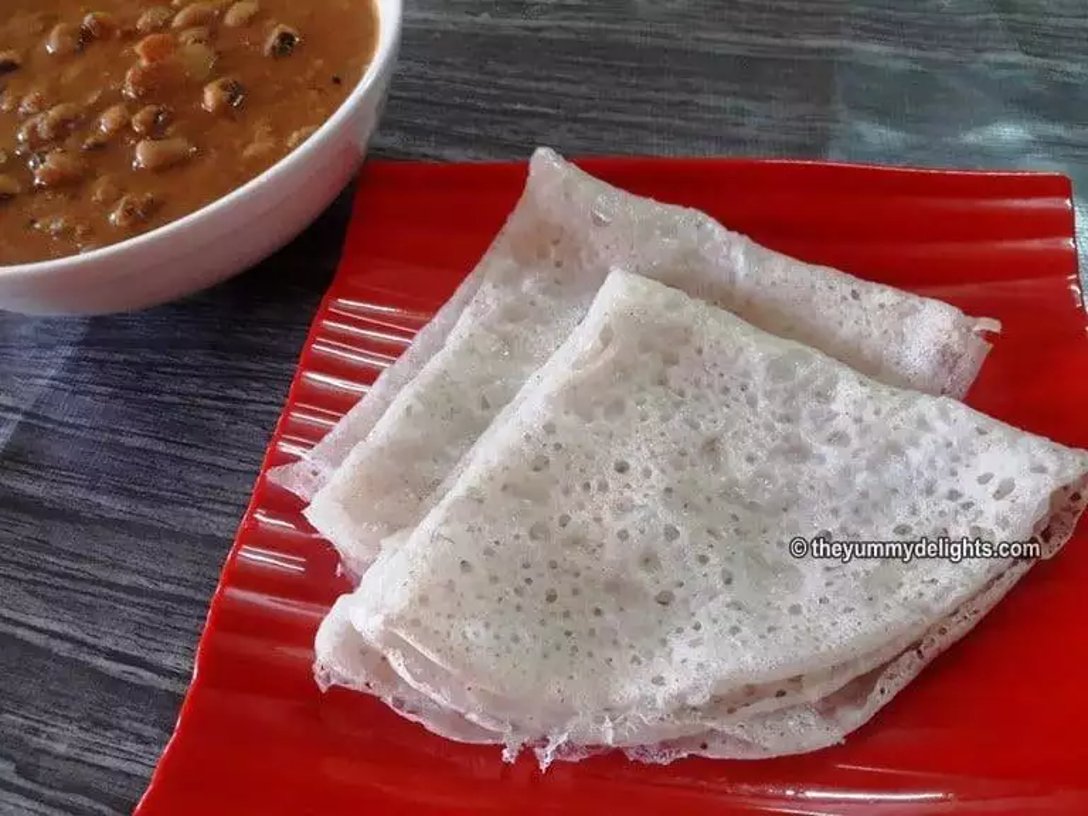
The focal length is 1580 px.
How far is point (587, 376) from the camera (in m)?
0.357
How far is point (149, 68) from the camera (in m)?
0.413
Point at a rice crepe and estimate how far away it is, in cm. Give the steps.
Position in the image: (718, 720)
Endpoints: (322, 686), (1019, 578)
Size in the image = √((1019 − 322)² + (686 − 578)²) = 705 px
True size ≈ 14.5 cm
Depth = focal length × true size / size in the image = 1580 × 14.5 / 705 = 32.5 cm
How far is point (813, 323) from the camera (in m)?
0.379
